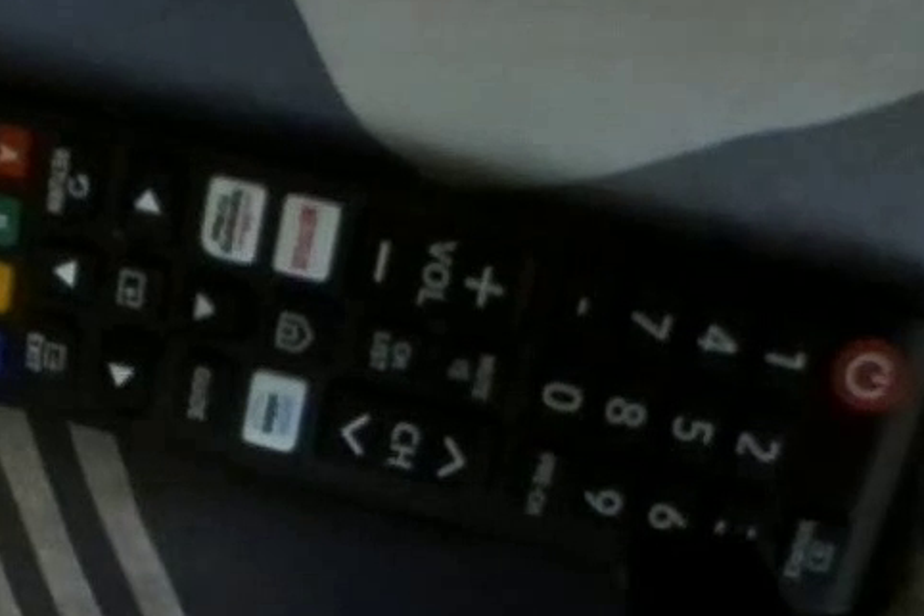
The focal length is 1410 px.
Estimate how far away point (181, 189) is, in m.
0.18
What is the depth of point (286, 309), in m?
0.18
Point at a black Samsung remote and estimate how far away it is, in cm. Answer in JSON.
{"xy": [495, 361], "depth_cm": 18.0}
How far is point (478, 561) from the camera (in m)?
0.20
